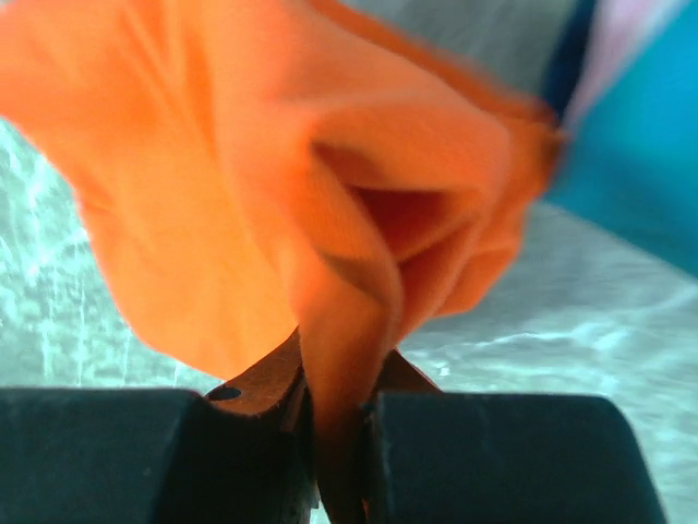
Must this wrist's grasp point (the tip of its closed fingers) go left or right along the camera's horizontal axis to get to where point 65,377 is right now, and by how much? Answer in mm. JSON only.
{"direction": "left", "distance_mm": 234}

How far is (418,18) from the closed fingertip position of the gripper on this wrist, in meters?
0.112

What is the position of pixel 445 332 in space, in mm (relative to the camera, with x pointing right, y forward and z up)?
(50, 244, -41)

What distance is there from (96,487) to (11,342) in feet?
1.310

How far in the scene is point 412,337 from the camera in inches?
9.87

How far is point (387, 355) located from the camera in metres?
0.097

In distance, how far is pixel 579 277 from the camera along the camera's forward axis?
20.7 centimetres

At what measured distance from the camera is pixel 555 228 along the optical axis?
19.5 cm

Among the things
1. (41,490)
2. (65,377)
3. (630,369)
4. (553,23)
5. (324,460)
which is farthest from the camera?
(65,377)

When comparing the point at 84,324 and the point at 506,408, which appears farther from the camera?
the point at 84,324

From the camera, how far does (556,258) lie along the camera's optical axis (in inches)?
8.03

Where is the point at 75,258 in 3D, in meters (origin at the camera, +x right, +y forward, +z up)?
(-0.176, 0.265, 0.001)

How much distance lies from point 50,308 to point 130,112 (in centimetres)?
19.7

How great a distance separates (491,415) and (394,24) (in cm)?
16.3

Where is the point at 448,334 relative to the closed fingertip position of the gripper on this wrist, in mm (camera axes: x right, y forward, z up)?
(57, 95, -24)

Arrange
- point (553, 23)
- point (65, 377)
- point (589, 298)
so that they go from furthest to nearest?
point (65, 377), point (589, 298), point (553, 23)

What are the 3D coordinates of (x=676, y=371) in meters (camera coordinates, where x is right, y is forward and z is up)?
(0.172, 0.229, -0.060)

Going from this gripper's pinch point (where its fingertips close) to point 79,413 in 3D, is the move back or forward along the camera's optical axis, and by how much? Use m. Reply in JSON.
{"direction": "back", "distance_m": 0.116}

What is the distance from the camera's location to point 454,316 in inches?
9.27

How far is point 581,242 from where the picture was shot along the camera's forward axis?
197 millimetres

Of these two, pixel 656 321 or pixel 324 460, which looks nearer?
pixel 324 460

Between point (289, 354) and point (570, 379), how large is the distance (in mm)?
208

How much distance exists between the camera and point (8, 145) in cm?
22.6

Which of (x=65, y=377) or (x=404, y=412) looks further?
(x=65, y=377)

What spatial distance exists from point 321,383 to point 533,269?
15.7 centimetres

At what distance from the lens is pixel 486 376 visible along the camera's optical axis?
0.257 m

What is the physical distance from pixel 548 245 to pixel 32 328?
1.174 ft
